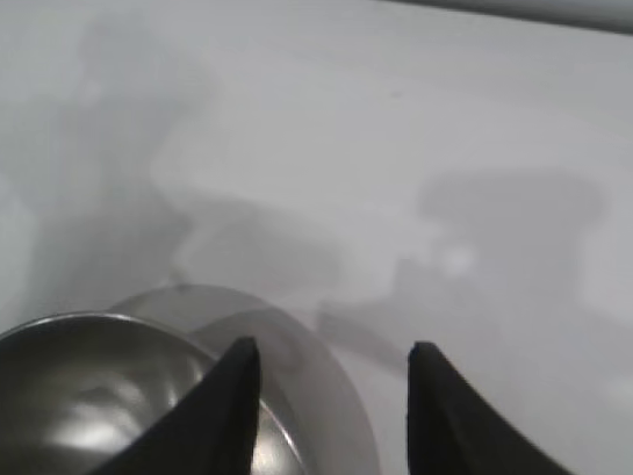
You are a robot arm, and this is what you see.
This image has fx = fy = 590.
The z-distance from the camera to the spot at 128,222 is 14.4 in.
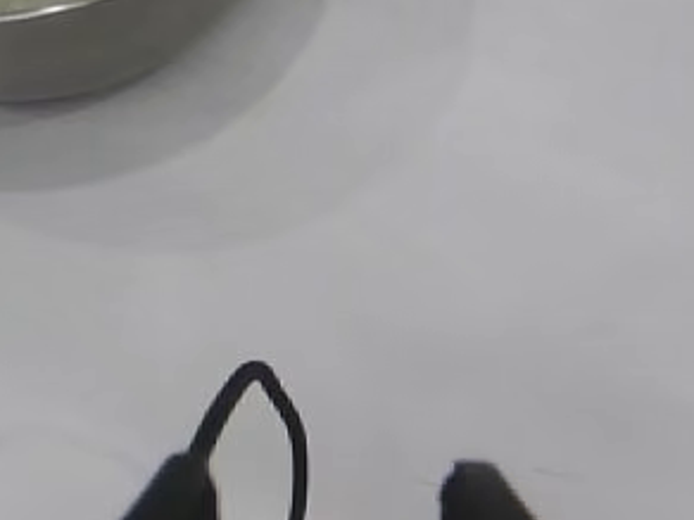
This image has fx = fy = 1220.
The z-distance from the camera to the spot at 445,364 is 11.7 in.
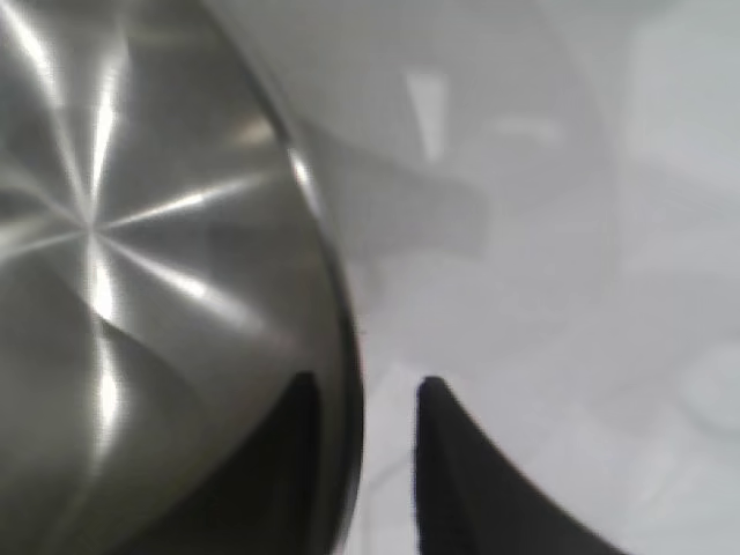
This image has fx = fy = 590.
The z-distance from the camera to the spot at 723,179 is 5.1 in.
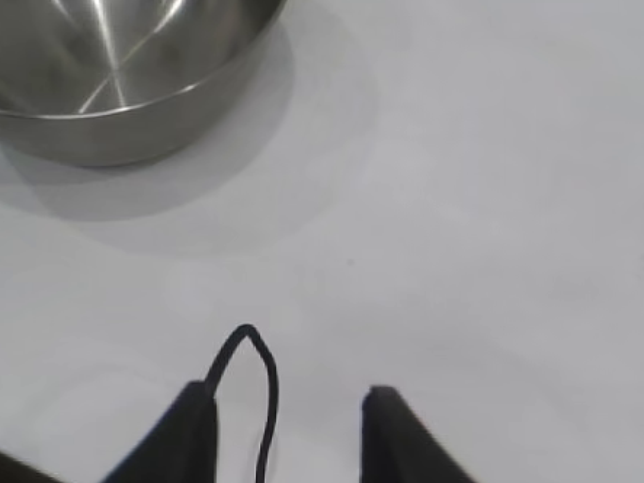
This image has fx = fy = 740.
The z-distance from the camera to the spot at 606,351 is 11.8 in.
